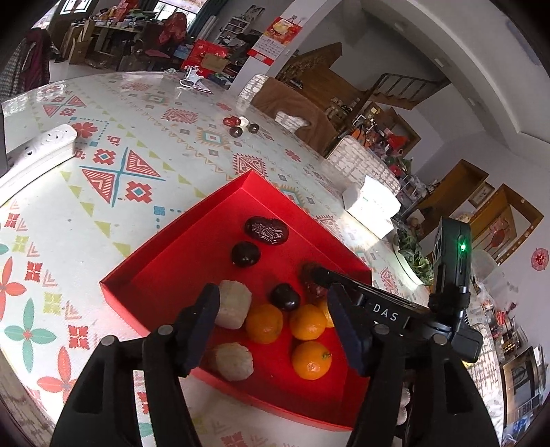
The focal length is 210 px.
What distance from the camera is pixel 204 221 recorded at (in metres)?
0.218

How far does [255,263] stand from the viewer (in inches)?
8.21

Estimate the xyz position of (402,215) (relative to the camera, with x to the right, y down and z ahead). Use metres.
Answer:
(2.527, -0.325, 3.617)

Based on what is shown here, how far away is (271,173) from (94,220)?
31.3cm

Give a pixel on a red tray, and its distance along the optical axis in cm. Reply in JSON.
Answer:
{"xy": [172, 248], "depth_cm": 17.6}

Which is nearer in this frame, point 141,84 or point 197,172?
point 197,172

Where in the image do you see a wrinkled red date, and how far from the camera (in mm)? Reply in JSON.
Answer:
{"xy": [266, 231], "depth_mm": 233}

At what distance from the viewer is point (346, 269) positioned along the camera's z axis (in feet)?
1.014

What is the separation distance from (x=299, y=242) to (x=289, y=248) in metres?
0.024

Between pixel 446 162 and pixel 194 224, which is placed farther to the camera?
pixel 446 162

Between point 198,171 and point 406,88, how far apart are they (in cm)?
527.1

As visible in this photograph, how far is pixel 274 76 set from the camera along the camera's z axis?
220.9cm

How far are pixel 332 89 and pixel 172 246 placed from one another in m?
4.376

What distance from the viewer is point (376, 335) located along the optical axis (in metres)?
0.069

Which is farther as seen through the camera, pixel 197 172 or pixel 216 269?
pixel 197 172

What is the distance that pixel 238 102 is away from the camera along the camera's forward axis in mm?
629

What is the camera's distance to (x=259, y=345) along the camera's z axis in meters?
0.162

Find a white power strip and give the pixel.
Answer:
(38, 151)

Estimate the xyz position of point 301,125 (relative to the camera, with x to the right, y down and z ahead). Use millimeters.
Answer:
(121, -475, 857)

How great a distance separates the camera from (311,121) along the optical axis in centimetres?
84.3
